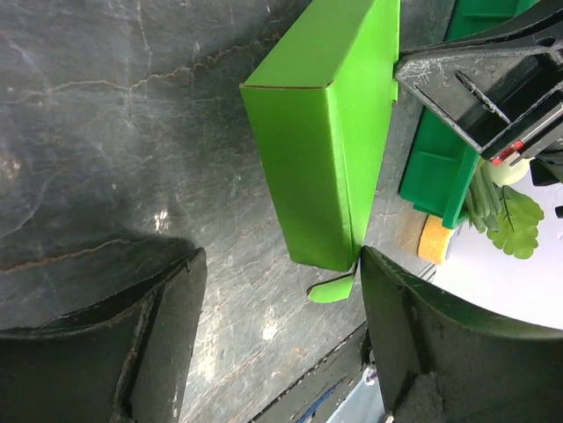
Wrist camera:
- depth to the spot at (410, 236): 18 inches.
- farther from lens, the spot at (500, 159) or the spot at (171, 245): The spot at (500, 159).
- the spot at (383, 337) distance to camera: 4 inches.
- z offset the spot at (254, 351) from the spot at (386, 59): 2 inches.
- depth at the spot at (300, 219): 5 inches.
